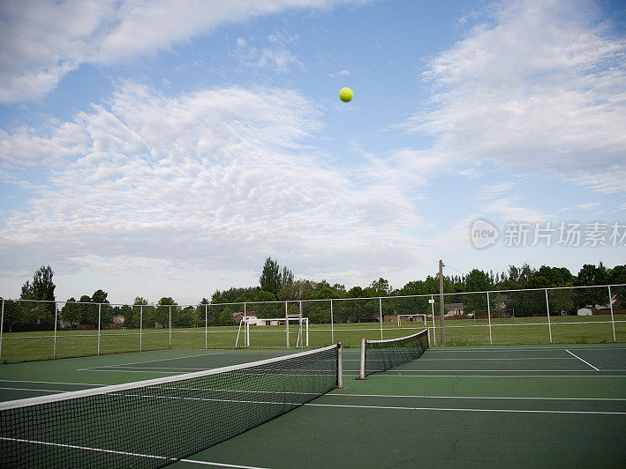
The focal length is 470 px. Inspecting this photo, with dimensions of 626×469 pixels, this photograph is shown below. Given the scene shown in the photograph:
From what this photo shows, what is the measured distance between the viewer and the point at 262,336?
141 feet

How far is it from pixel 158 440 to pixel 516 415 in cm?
557

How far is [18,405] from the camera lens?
4614 mm

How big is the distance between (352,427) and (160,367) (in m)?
12.3

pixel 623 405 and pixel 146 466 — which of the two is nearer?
pixel 146 466

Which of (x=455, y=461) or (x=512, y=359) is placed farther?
(x=512, y=359)

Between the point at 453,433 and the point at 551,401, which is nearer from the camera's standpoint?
the point at 453,433

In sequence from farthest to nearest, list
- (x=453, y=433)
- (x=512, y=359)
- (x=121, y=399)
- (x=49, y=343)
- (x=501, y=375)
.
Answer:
(x=49, y=343)
(x=512, y=359)
(x=501, y=375)
(x=121, y=399)
(x=453, y=433)

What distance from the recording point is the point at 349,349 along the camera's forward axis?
2382cm

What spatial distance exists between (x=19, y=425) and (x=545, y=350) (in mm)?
18707

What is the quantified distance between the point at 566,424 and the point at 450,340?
21741mm

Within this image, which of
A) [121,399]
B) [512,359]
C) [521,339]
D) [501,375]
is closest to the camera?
[121,399]

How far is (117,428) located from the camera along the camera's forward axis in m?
7.33

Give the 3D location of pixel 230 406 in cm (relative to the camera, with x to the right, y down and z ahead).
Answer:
(-157, 326, 896)

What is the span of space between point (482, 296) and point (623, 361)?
13974 mm

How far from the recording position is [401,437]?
6544 millimetres

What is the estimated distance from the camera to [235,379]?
42.0 feet

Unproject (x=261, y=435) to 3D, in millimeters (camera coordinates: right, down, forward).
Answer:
(-737, 2909, 6835)

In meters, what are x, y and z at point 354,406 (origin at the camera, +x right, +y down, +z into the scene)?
(0.77, 3.21, 8.82)

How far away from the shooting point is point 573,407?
27.0 feet

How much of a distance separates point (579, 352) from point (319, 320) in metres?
15.1

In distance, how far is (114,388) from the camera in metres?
5.59

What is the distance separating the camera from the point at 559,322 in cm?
2535
